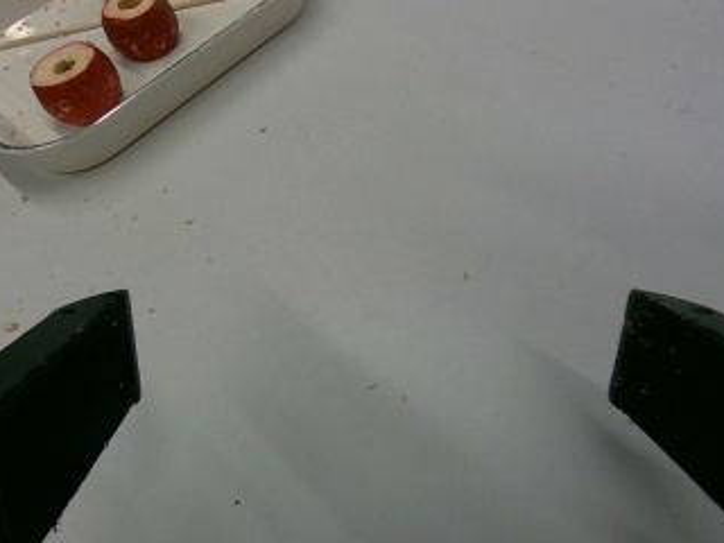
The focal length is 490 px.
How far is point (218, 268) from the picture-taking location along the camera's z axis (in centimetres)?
14.2

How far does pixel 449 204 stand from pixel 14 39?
0.23 metres

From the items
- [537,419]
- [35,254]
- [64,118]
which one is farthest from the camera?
[64,118]

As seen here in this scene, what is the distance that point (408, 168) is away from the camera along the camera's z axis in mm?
155

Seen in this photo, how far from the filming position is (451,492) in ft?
0.34

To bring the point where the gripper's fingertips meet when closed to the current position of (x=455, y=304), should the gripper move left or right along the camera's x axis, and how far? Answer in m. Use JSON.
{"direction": "right", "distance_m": 0.023}

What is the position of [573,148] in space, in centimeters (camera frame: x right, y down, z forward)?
(6.3, -3.7, 15.2)

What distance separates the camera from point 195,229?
0.497ft

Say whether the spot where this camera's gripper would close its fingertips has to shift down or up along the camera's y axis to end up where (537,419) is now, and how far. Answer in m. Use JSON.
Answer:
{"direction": "down", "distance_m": 0.026}

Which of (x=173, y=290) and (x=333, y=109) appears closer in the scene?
(x=173, y=290)

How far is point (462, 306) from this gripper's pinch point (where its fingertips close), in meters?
0.03

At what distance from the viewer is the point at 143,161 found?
0.566 feet

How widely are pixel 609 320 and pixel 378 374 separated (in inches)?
2.22

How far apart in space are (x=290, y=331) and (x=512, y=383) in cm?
5.6

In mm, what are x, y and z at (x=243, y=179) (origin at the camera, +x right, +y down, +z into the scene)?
(-40, -31, 161)

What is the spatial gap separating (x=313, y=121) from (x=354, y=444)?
0.11 m

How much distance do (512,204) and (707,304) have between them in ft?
0.17

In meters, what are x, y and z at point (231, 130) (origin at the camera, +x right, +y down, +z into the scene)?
(-0.047, -0.052, 0.176)

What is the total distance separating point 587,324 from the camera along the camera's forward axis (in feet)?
0.40

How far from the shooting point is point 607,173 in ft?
0.48

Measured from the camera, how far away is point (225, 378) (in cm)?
12.3

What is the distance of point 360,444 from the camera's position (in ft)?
0.36

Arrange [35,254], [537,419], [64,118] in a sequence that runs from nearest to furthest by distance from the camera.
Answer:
[537,419] → [35,254] → [64,118]

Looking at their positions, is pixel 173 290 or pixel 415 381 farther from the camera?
pixel 173 290

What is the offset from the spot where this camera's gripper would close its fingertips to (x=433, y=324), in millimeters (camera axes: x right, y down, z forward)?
(17, 7, 12)

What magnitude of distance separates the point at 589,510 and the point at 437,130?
11.5cm
